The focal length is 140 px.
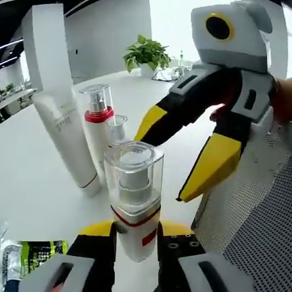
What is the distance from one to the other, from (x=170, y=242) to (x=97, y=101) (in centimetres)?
18.6

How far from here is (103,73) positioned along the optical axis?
2.72 metres

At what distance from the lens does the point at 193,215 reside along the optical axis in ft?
0.66

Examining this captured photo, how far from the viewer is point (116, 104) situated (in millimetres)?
580

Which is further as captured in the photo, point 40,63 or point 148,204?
point 40,63

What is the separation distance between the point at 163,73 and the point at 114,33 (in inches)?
77.66

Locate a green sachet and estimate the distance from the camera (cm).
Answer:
(38, 251), 12.8 cm

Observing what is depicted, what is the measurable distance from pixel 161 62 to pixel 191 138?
918mm

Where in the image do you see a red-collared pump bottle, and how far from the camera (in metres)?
[97,130], 0.199 metres

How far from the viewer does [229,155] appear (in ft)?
0.23

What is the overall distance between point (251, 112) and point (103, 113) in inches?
7.02

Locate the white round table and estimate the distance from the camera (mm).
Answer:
(17, 181), 240 mm

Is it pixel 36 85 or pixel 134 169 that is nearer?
pixel 134 169

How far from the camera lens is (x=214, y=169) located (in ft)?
0.24

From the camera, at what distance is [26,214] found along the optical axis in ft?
0.58

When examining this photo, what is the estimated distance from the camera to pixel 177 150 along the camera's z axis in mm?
331

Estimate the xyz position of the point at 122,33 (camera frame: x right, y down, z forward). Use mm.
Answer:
(-373, -2129, 2062)

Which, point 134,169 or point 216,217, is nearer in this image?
point 134,169

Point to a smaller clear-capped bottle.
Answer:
(116, 130)

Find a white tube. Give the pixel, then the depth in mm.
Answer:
[66,140], 156 mm

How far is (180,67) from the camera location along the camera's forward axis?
1.14 metres

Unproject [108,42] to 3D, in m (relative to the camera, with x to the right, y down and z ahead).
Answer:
(-0.688, -2.082, 2.261)
